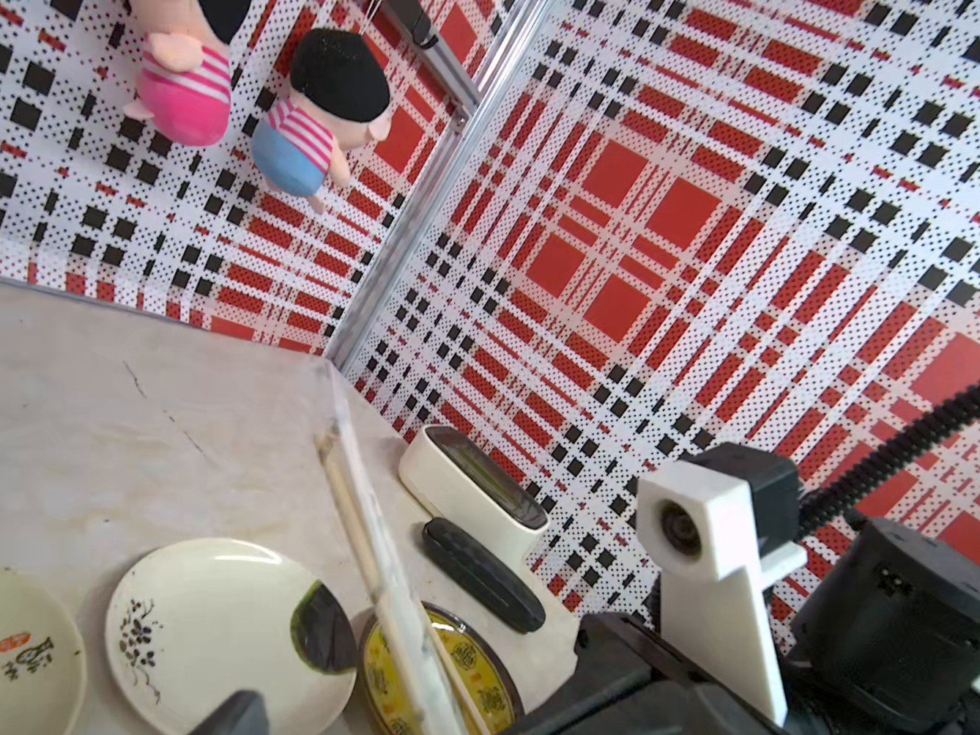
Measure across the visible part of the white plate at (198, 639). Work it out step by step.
True size: about 14.7 cm
Edges: (105, 626), (355, 659)
Size in pixels = sqrt((355 - 105)^2 + (659 - 626)^2) = 252 px
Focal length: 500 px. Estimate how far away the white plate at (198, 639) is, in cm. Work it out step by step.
Depth = focal length * true size / size in pixels = 500 * 14.7 / 252 = 29.2 cm
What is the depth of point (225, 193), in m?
0.61
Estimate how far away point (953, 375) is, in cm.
54.0
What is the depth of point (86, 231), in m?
0.54
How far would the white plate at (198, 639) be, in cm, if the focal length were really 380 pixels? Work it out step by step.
Depth = focal length * true size / size in pixels = 380 * 14.7 / 252 = 22.2 cm
